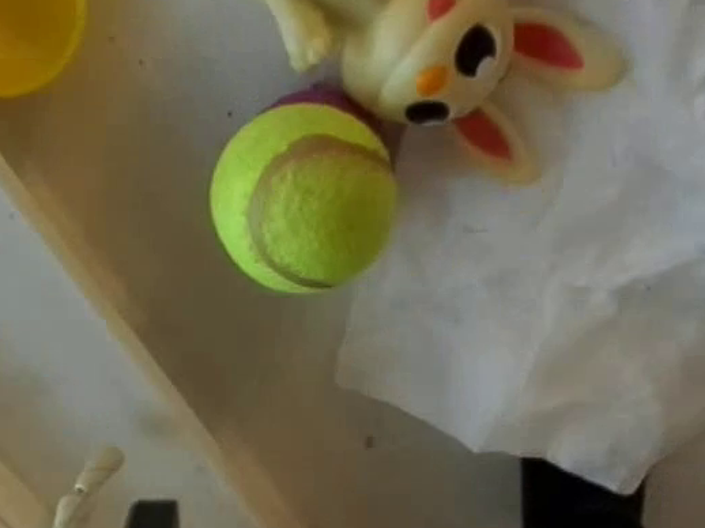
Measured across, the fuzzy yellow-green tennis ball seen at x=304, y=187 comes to 61 millimetres.
